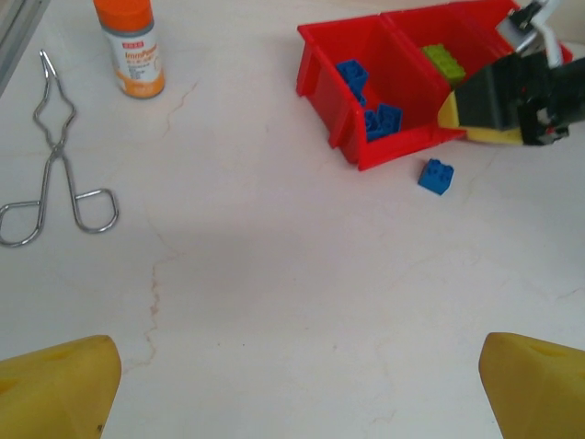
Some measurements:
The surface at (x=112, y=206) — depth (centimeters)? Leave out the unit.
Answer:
35.7
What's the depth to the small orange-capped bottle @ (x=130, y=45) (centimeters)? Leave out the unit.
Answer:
36.1
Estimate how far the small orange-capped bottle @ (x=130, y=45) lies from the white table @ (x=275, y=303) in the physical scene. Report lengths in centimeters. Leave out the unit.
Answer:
29.4
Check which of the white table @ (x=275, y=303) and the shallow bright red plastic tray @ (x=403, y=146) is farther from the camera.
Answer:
shallow bright red plastic tray
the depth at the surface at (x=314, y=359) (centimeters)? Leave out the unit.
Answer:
32.1
